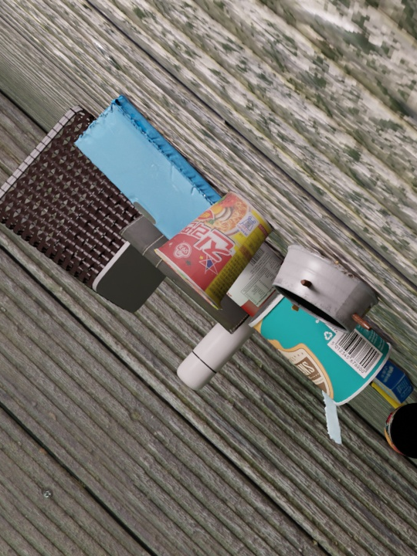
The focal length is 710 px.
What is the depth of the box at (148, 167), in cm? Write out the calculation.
Opposite edges: (96, 118), (194, 219)
True span ≈ 17.3 cm
Span in the image = √((194 − 96)² + (219 − 118)²) = 141 px
Depth = focal length × true span / span in the image = 710 × 17.3 / 141 = 87.1 cm
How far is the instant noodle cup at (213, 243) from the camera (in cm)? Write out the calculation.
Opposite edges: (254, 207), (185, 281)
True span ≈ 11.7 cm
Span in the image = √((254 − 185)² + (281 − 207)²) = 101 px
Depth = focal length × true span / span in the image = 710 × 11.7 / 101 = 82.2 cm
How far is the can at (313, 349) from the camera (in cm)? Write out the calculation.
Opposite edges: (275, 296), (372, 380)
True span ≈ 15.5 cm
Span in the image = √((372 − 275)² + (380 − 296)²) = 128 px
Depth = focal length × true span / span in the image = 710 × 15.5 / 128 = 86.0 cm
